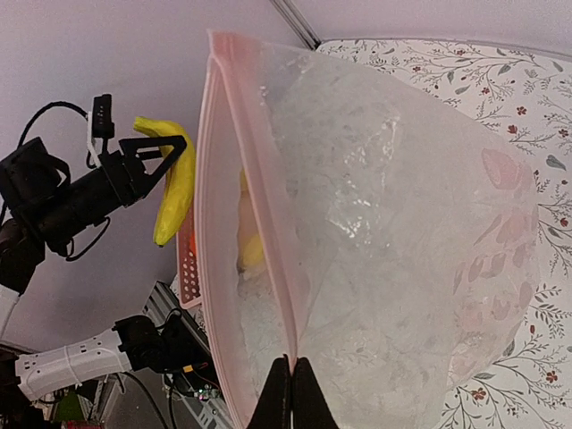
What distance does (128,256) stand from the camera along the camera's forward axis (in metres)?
0.604

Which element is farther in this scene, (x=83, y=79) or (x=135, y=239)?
(x=135, y=239)

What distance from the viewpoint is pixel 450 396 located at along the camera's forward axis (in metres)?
0.271

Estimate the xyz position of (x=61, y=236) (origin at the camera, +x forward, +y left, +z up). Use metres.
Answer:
(0.284, 0.261, -0.027)

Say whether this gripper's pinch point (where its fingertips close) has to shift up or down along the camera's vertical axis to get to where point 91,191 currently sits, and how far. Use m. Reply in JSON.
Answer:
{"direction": "up", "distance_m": 0.076}

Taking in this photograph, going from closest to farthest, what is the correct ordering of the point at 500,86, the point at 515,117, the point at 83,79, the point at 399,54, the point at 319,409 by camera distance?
1. the point at 319,409
2. the point at 515,117
3. the point at 500,86
4. the point at 83,79
5. the point at 399,54

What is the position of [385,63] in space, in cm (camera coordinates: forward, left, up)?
(53.7, -19.6, 30.0)

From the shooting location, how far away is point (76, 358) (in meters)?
0.354

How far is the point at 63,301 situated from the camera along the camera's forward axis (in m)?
0.519

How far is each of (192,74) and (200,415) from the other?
66.6cm

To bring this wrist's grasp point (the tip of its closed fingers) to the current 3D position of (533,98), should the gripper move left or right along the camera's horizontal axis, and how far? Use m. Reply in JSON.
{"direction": "right", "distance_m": 0.371}

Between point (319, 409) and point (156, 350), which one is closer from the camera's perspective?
point (319, 409)

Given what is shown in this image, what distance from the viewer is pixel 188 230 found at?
0.568m

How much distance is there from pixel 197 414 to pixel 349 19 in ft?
2.862

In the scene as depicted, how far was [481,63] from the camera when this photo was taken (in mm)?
409

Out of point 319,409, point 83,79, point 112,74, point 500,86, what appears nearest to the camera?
point 319,409

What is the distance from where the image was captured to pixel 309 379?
76 mm

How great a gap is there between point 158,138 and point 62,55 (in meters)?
0.323

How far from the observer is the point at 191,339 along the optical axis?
520mm

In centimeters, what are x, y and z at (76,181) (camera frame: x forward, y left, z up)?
(29.5, 24.5, 3.6)

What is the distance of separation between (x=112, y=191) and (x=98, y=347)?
0.261 metres

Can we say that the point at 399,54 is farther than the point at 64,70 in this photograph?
Yes

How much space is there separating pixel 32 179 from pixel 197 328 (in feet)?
1.321

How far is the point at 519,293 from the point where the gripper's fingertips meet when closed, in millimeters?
320

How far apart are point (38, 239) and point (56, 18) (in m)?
0.397

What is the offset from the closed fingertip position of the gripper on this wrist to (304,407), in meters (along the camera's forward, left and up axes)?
(-0.029, -0.003, 0.005)

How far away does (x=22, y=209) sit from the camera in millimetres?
249
